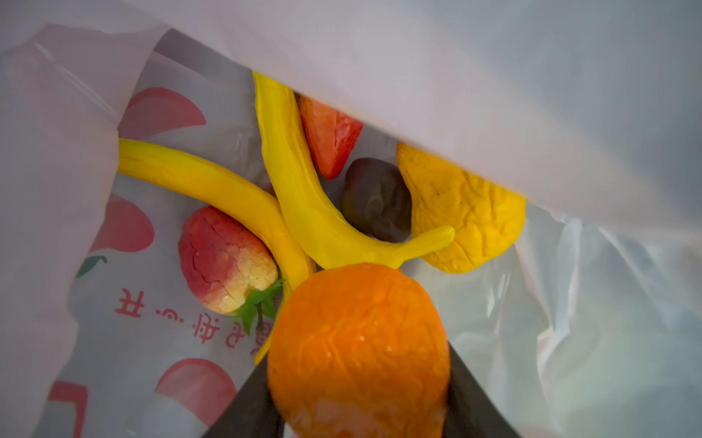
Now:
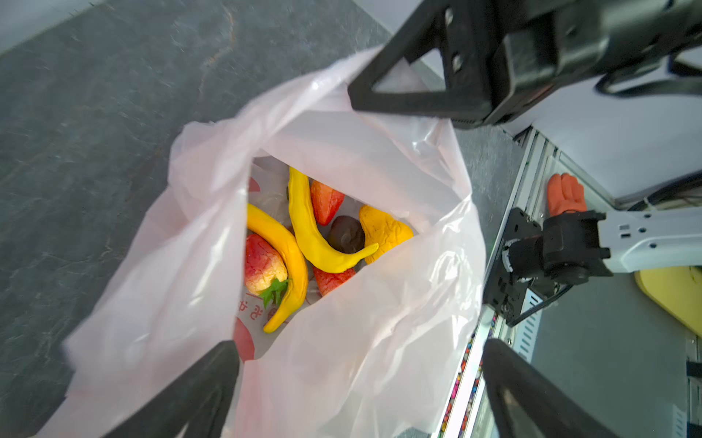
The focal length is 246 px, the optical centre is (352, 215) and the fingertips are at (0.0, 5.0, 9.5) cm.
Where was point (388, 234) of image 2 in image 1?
[472, 204]
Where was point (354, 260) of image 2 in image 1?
[401, 259]
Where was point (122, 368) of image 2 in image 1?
out of view
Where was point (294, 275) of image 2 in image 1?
[289, 272]
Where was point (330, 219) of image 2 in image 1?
[341, 167]
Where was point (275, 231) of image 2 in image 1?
[241, 202]
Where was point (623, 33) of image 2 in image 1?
out of view
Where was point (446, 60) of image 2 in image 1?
out of view
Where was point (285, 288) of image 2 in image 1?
[277, 294]
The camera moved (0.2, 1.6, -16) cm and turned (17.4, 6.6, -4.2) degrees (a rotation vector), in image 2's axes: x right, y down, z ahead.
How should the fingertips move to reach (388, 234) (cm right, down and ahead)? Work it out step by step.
Same point in image 1: (472, 204)
Lens distortion: small
Corrected for the turn = (472, 204) rotated by (-17.4, -6.6, 4.2) degrees = (440, 287)
Shift in y = 287 - 234 = 53 px
Pixels from centre = 287 - 215 = 72 px
Depth = (focal length * move down - pixels from centre * move ahead) / shift = (246 * 1.6 - 72 * (-16)) / 53 = (393.6 - (-1152)) / 53 = 1545.6 / 53 = 29.2 cm
Right of the camera: about 4.3 cm
Down from the camera: about 2.0 cm
From the fingertips = (right, down, depth) - fingertips = (4.3, 2.0, 29.2) - (0.0, 5.0, 9.5) = (4.3, -3.0, 19.7) cm
If I closed now, would that point be between the fingertips? no
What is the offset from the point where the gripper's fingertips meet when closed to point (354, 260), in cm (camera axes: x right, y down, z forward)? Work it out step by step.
Same point in image 1: (401, 259)
Lens distortion: small
Corrected for the turn = (401, 259) rotated by (-17.4, -6.6, 4.2) degrees = (369, 345)
Shift in y = 345 - 260 = 85 px
Pixels from centre = 345 - 215 = 130 px
Depth = (focal length * move down - pixels from centre * move ahead) / shift = (246 * 1.6 - 130 * (-16)) / 85 = (393.6 - (-2080)) / 85 = 2473.6 / 85 = 29.1 cm
Right of the camera: about 0.3 cm
Down from the camera: about 5.0 cm
From the fingertips = (right, down, depth) - fingertips = (0.3, 5.0, 29.1) - (0.0, 5.0, 9.5) = (0.3, 0.0, 19.6) cm
If I closed now, would that point be between the fingertips? no
